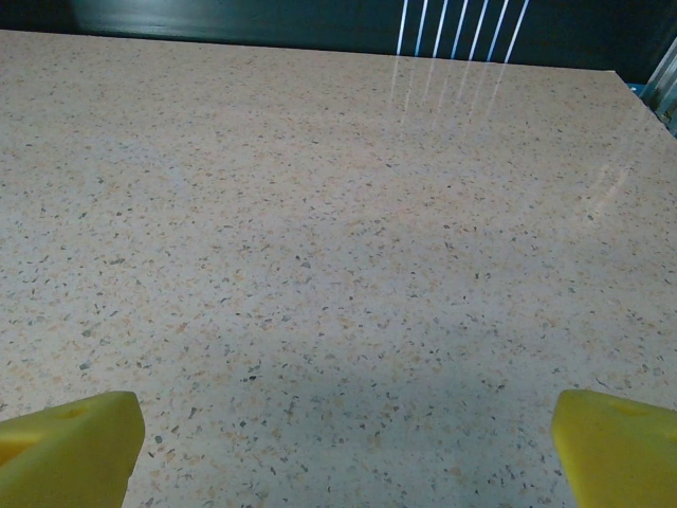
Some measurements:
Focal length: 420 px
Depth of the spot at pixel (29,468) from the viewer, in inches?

2.5 inches

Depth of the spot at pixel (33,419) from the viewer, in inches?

3.0 inches

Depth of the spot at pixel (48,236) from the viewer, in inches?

9.1 inches

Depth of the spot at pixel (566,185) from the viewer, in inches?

11.4 inches

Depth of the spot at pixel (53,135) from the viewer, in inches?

11.6 inches

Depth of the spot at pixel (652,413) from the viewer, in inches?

3.0 inches

